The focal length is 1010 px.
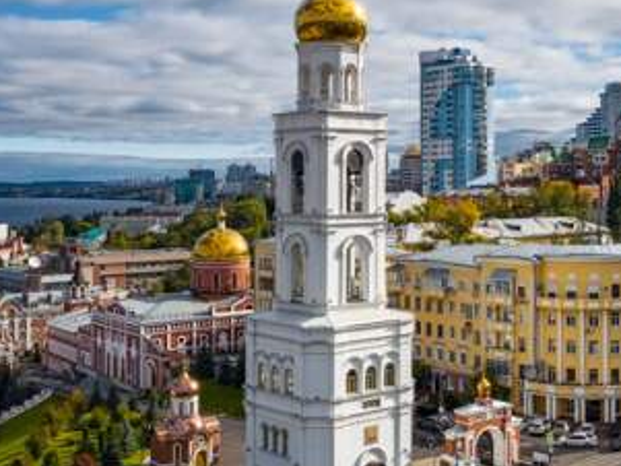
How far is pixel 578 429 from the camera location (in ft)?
161

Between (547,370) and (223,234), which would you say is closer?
(547,370)

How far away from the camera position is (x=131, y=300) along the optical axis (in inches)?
3050

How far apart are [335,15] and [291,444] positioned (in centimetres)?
1620

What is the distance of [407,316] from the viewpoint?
39.0 metres

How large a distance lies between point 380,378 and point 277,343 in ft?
13.6

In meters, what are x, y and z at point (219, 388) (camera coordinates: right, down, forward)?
(-5.62, 9.80, 64.65)

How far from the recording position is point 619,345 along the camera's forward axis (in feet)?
170

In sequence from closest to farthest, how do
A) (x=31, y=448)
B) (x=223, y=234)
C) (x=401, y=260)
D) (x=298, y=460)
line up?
1. (x=298, y=460)
2. (x=31, y=448)
3. (x=401, y=260)
4. (x=223, y=234)

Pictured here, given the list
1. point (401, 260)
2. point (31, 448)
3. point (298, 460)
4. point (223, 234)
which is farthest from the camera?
point (223, 234)

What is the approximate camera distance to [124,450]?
165 feet

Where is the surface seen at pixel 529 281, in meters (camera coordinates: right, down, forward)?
(11.94, 2.67, 54.16)

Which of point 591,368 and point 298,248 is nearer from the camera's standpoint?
point 298,248

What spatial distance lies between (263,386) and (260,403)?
64 centimetres

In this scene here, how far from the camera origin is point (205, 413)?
5871 cm

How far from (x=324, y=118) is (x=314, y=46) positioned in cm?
317

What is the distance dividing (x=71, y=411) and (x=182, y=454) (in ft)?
49.0

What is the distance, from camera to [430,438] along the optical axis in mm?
49539

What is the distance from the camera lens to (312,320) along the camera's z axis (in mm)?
37480

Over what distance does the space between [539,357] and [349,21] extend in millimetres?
24141

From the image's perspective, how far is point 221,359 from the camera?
228 ft

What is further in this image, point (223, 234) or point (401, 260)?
point (223, 234)

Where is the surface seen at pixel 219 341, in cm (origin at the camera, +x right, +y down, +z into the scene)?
(-633, 766, 7270)
